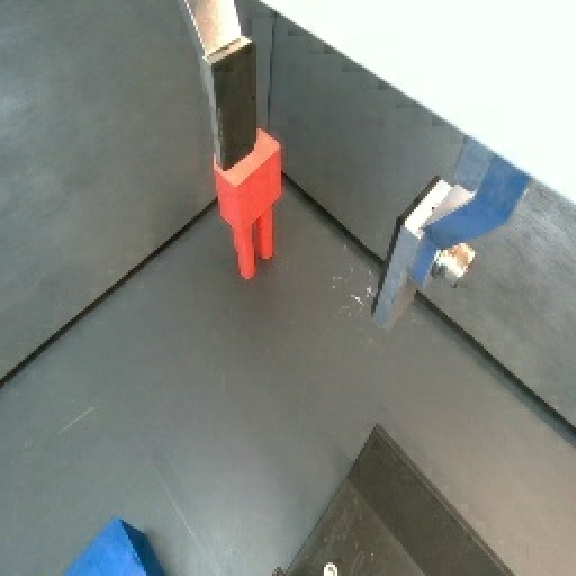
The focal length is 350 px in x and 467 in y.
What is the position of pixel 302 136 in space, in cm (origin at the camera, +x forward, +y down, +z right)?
(40.1, -13.2, 2.4)

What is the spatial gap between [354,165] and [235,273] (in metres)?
0.150

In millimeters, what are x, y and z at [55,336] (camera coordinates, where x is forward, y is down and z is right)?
(330, 33, -213)

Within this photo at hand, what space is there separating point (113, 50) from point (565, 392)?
1.490 ft

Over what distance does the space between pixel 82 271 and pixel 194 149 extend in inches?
5.78

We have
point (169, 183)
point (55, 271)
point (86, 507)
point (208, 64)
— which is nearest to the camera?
point (208, 64)

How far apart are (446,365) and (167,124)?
324 millimetres

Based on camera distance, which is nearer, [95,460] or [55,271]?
[95,460]

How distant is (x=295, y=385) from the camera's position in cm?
30.5

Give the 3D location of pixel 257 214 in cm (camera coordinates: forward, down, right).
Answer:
(30.7, -4.9, -2.0)

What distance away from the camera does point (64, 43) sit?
1.018ft

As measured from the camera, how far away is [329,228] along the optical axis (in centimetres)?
38.5

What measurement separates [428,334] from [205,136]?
0.908 ft

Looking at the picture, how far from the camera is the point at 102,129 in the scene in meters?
0.333

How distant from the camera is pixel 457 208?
0.096 meters

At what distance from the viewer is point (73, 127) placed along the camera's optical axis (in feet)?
1.052

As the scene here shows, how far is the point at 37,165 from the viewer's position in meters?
0.308

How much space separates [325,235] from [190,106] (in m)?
0.177

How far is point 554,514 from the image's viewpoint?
0.845 ft

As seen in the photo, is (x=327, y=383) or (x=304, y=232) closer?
(x=327, y=383)

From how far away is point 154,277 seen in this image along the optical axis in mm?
359

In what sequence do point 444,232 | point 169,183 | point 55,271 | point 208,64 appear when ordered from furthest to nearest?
point 169,183, point 55,271, point 208,64, point 444,232

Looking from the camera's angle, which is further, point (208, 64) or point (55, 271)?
point (55, 271)
